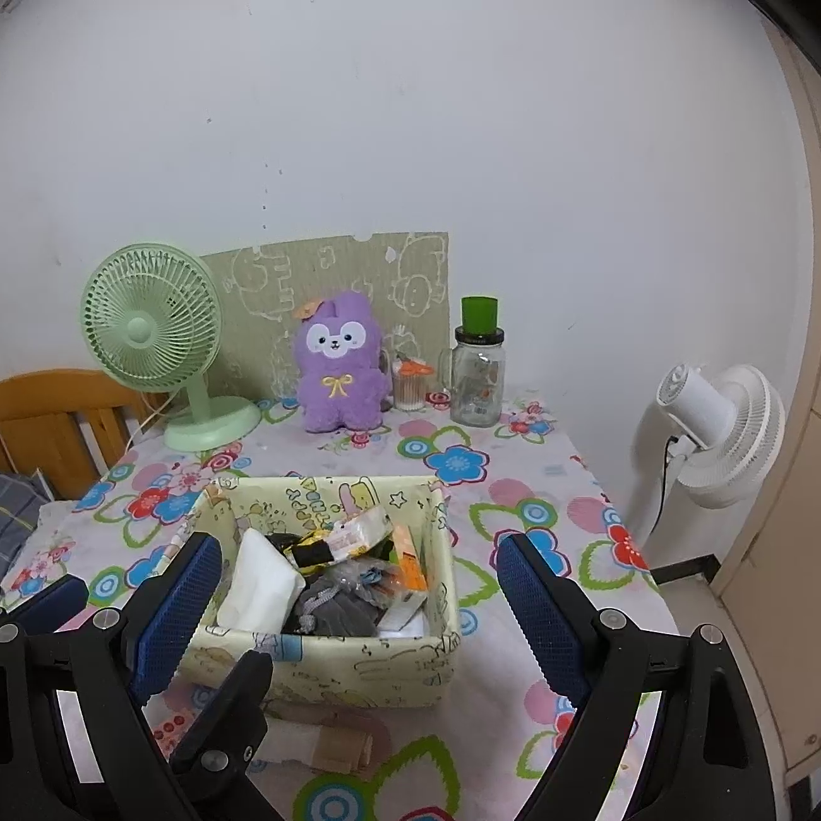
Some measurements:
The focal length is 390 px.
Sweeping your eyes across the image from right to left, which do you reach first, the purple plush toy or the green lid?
The green lid
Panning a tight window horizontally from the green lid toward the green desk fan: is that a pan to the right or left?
Left
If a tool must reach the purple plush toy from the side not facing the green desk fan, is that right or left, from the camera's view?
Right
